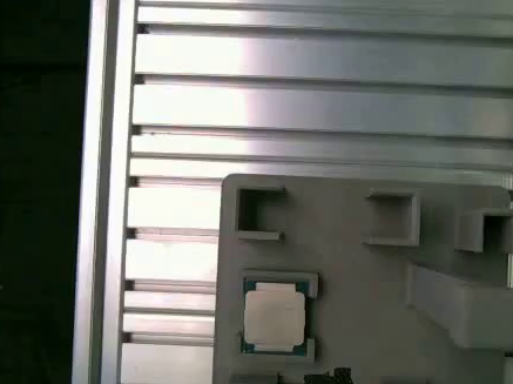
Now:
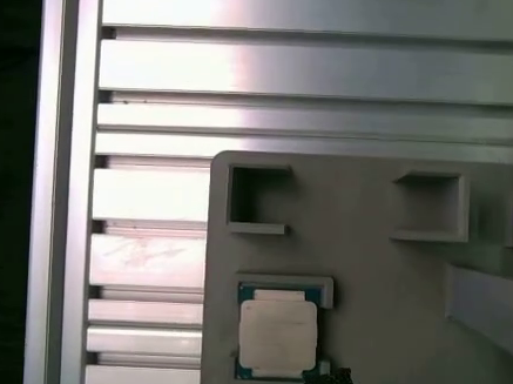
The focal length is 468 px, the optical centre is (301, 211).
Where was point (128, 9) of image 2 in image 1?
[156, 61]
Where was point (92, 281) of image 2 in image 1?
[126, 277]
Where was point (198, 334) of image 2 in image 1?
[212, 318]
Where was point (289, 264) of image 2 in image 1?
[283, 263]
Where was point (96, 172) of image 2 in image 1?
[130, 190]
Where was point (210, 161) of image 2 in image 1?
[221, 182]
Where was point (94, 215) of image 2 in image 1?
[128, 224]
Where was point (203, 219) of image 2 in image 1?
[215, 227]
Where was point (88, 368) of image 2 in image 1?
[124, 345]
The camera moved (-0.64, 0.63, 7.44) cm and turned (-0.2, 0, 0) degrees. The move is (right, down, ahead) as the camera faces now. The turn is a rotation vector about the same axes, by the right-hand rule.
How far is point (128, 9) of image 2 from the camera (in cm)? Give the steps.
In image 1: (156, 61)
Lens distortion: small
With the camera's turn undone = (156, 61) rotated by (0.2, 0, 0) degrees = (156, 59)
Disparity in y = 59 - 9 = 50 px
Pixels from centre = 59 - 211 = -152 px
Depth = (focal length × move down - pixels from centre × move ahead) / disparity = (468 × 0.63 - (-152) × 7.44) / 50 = (294.84 - (-1130.88)) / 50 = 1425.72 / 50 = 28.5 cm
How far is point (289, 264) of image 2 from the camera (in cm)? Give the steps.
In image 1: (283, 263)
Lens distortion: small
With the camera's turn undone = (283, 263) rotated by (0.2, 0, 0) degrees = (283, 261)
Disparity in x = 283 - 289 = -6 px, too small to triangulate
Depth by eye ≈ 27.5 cm
